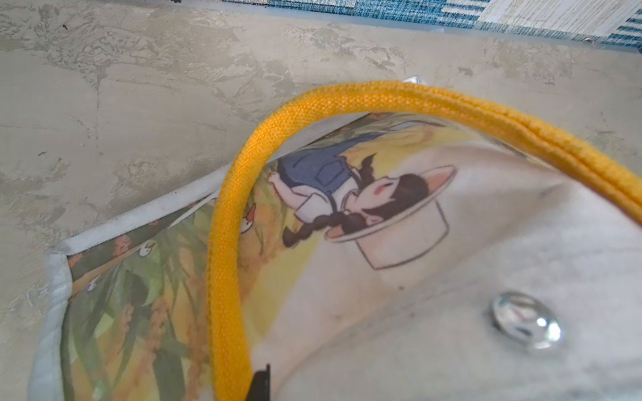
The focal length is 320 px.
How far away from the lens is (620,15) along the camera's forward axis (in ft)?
1.957

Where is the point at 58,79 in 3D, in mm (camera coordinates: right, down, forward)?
(-287, -124, 319)

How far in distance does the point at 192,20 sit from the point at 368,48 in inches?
9.44

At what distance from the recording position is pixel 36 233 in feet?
0.836

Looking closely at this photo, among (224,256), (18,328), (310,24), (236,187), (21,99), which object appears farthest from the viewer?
(310,24)

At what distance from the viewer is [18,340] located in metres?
0.221

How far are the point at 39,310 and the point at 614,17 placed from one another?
2.898 ft

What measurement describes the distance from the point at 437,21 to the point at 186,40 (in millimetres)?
395

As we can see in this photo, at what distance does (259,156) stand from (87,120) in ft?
0.818

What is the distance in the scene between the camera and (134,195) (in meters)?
0.291

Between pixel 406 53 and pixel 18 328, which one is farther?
pixel 406 53

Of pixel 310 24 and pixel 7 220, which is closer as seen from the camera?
pixel 7 220

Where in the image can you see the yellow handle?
(486, 118)

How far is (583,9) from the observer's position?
0.576 meters

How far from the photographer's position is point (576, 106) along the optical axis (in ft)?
1.721

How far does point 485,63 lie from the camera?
513mm

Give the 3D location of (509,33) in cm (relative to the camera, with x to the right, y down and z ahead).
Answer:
(29.7, -24.9, 55.4)

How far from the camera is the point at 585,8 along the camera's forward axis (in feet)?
1.886
